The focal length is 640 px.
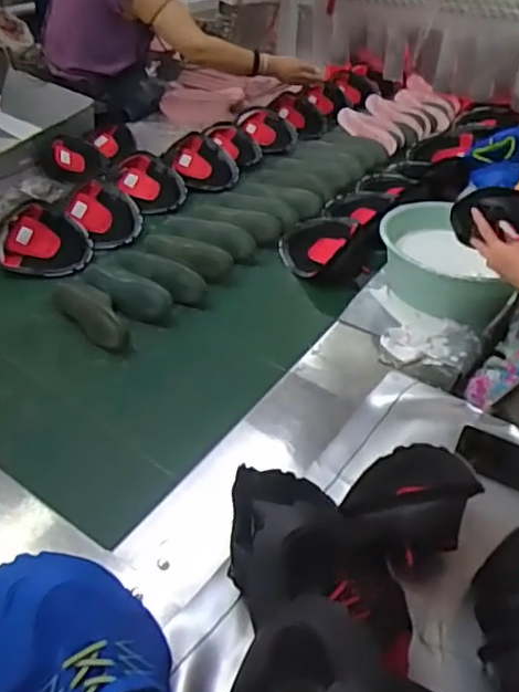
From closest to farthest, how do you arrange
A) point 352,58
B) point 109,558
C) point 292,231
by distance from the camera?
1. point 109,558
2. point 292,231
3. point 352,58

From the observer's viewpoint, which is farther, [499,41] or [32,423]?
[499,41]

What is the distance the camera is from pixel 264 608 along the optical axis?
693 millimetres

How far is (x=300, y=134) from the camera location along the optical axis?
1.98 meters

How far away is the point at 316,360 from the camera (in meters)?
1.17

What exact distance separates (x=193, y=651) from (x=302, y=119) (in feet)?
5.69

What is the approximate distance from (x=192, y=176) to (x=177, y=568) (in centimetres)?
115.1

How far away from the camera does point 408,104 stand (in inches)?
87.66

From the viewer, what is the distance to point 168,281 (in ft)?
4.22

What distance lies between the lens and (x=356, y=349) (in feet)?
3.92

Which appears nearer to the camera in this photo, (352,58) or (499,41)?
(499,41)

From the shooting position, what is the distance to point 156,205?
1.58 metres

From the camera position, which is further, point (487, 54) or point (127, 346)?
point (487, 54)

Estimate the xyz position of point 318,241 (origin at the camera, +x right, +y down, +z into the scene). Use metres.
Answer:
(0.135, -0.245, 1.470)

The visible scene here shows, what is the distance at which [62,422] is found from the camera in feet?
3.40

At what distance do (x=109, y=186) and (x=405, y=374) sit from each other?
83.4 centimetres

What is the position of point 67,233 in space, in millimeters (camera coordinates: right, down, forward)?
(-424, -249, 1365)

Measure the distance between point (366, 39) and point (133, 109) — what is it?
39.15 inches

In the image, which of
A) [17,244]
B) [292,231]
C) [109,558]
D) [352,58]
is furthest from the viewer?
[352,58]

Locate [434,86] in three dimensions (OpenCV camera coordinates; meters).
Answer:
(0.649, -0.967, 2.337)

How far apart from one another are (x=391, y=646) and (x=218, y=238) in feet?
3.21

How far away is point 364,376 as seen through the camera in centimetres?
113.7

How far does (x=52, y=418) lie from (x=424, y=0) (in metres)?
1.96
